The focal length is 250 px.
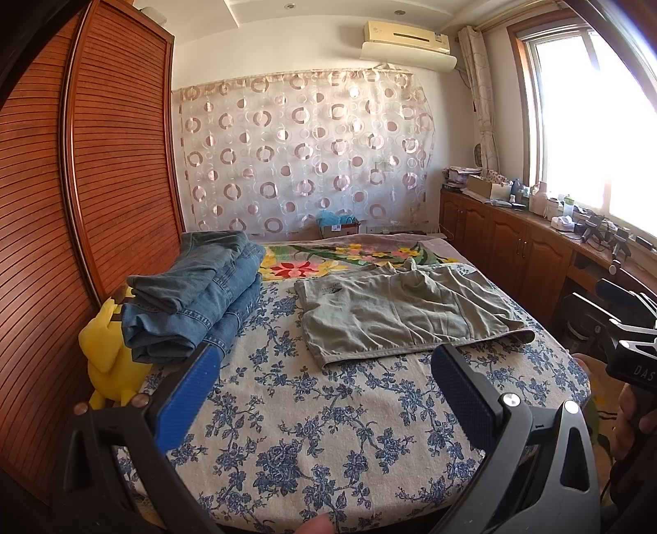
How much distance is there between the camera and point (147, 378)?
11.38 inches

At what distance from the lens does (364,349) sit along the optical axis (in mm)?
343

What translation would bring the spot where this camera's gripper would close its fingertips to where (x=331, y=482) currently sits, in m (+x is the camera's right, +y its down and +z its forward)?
(0.005, 0.166, 0.049)

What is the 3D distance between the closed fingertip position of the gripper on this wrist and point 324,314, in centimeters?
28.2

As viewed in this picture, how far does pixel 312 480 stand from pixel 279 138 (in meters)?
2.164

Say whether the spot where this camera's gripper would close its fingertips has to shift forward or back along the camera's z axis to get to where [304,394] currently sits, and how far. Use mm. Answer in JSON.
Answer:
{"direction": "forward", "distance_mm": 155}

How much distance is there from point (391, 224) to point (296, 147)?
42.65 inches

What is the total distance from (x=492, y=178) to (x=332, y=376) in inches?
81.30

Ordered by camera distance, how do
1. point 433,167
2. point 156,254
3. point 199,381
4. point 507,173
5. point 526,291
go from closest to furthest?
point 199,381 → point 156,254 → point 526,291 → point 507,173 → point 433,167

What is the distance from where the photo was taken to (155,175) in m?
0.917

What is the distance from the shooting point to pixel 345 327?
376mm

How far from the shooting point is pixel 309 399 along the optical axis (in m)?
0.279

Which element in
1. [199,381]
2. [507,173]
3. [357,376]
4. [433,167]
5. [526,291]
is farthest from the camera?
[433,167]

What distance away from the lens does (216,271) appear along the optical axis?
1.198 feet

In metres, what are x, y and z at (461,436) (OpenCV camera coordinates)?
(0.149, 0.180, 0.206)

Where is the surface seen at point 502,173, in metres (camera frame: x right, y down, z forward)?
(1.520, -0.859, 1.664)

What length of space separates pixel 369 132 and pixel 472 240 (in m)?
1.245

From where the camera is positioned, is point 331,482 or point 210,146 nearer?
point 331,482

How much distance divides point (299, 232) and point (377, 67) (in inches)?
66.65

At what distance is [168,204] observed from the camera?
3.516ft

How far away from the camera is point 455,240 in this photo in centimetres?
203.7

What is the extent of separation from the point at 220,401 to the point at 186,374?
0.797 ft

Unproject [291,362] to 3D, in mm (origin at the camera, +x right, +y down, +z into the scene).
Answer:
(-49, 126, 339)

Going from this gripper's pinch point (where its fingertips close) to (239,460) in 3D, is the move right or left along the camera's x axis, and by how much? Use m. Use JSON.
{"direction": "left", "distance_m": 0.091}

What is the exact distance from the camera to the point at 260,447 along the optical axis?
21.7 cm

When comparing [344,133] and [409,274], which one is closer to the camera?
[409,274]

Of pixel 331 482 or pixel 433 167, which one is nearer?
pixel 331 482
